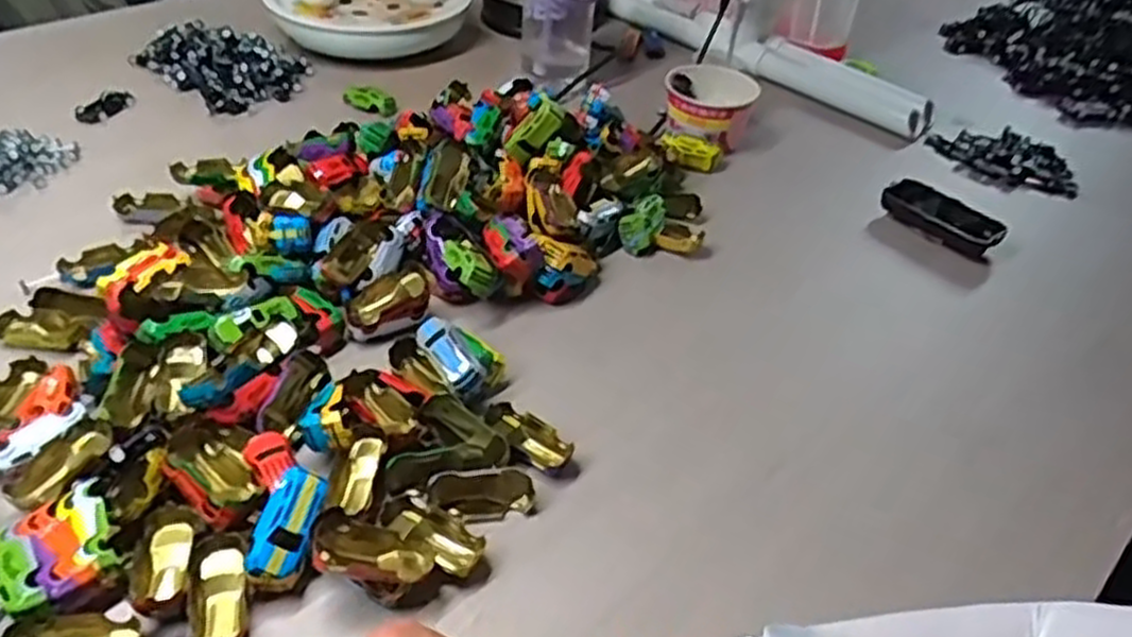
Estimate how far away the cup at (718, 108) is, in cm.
86.9
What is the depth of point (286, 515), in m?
0.463
